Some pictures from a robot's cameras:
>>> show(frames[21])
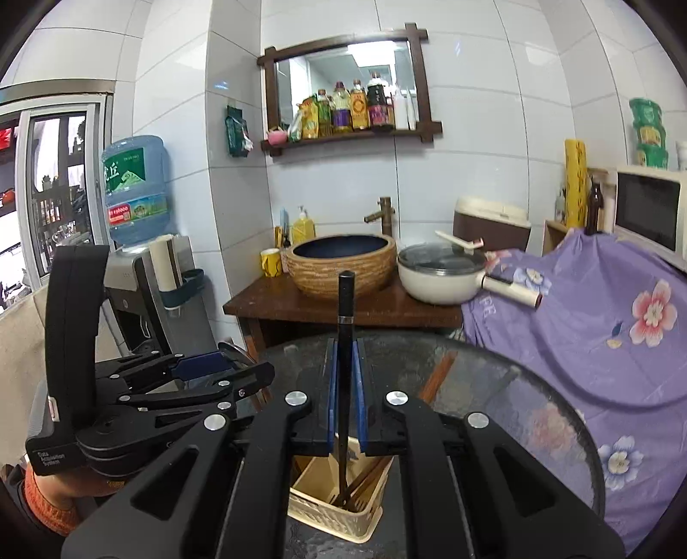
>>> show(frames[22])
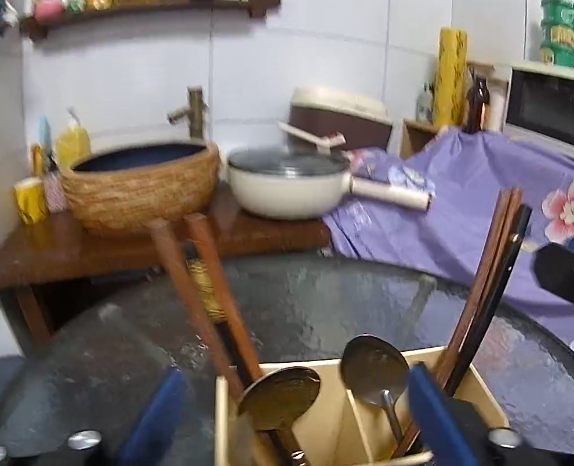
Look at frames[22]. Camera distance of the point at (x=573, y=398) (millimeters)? 307
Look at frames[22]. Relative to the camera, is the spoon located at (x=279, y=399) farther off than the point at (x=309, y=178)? no
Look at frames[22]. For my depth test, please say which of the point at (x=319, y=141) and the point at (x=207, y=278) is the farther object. point at (x=319, y=141)
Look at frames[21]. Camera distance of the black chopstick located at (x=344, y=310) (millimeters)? 123
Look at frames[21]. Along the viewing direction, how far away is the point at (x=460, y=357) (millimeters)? 522
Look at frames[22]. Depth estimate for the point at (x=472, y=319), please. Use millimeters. 181
